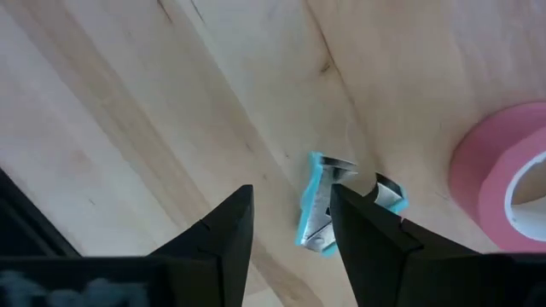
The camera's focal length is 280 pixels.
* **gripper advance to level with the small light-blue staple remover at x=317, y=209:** 0.023 metres.
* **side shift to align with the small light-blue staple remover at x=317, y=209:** Right: 0.012 metres.
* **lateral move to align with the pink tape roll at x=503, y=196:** Right: 0.076 metres.
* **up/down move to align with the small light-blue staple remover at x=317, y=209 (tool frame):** Down: 0.018 metres.
